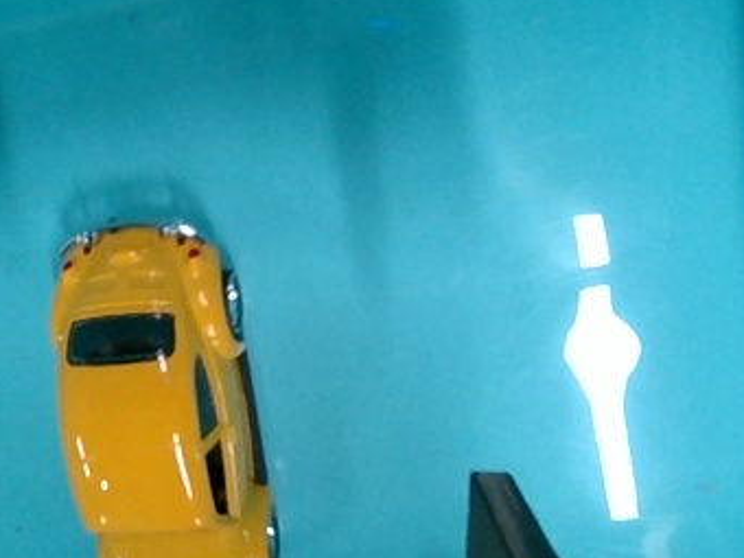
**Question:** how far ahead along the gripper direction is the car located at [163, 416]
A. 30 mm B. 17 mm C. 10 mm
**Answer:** A. 30 mm

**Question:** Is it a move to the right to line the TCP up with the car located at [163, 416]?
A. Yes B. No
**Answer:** B. No

